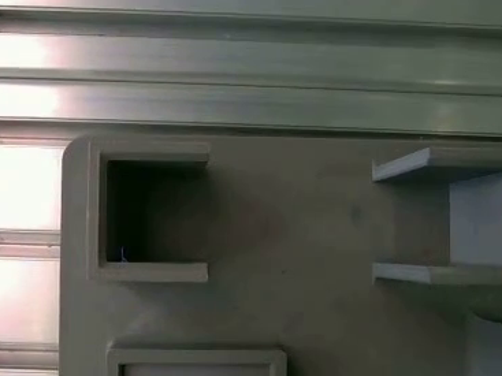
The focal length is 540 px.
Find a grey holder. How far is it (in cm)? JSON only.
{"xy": [493, 209], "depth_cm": 16.5}
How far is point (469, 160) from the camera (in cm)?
15.1
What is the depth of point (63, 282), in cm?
18.5
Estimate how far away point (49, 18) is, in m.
0.20
